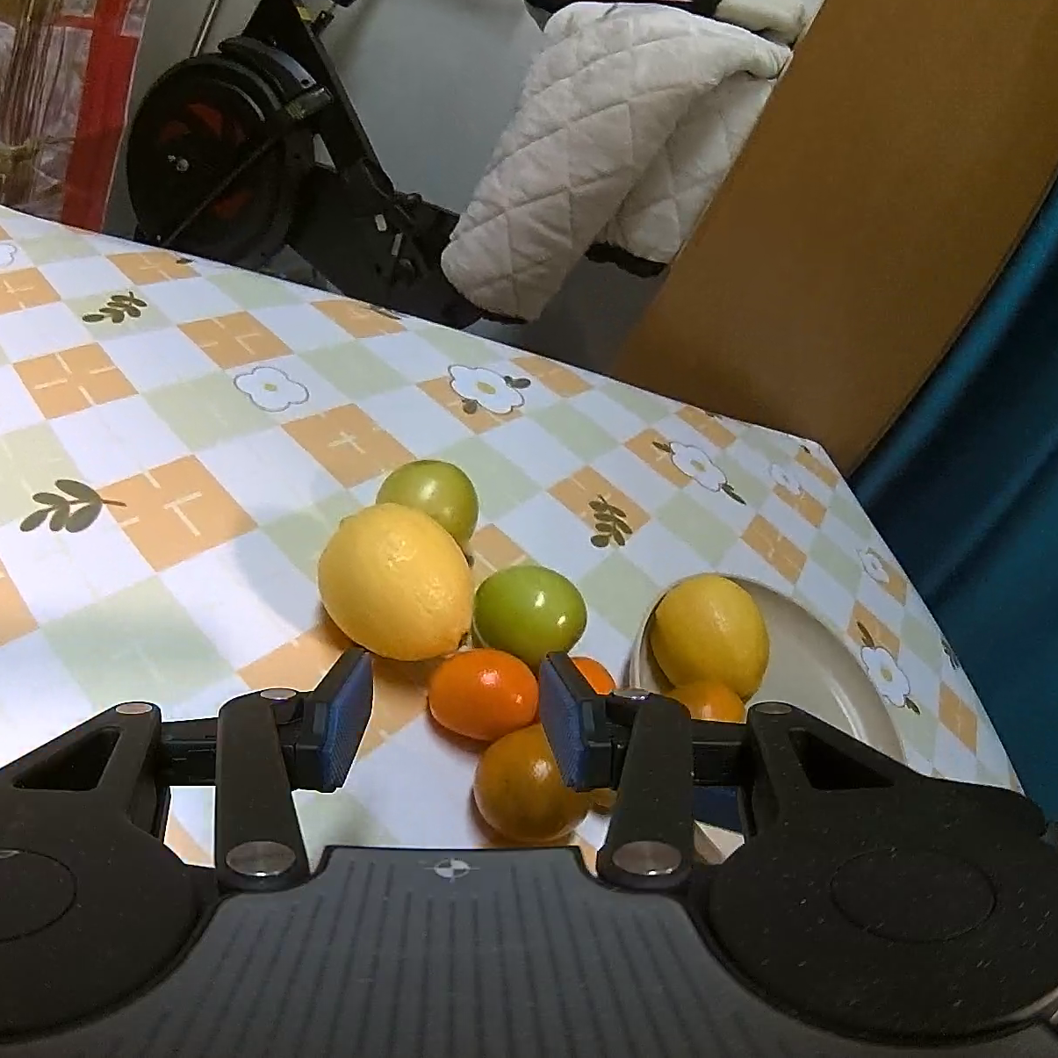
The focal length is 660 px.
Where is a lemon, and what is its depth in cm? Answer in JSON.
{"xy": [392, 576], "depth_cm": 23.7}
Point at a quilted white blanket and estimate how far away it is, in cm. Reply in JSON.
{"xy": [642, 104], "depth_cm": 65.2}
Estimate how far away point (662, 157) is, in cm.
72.0
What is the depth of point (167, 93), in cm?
100.8
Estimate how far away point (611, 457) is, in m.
0.45
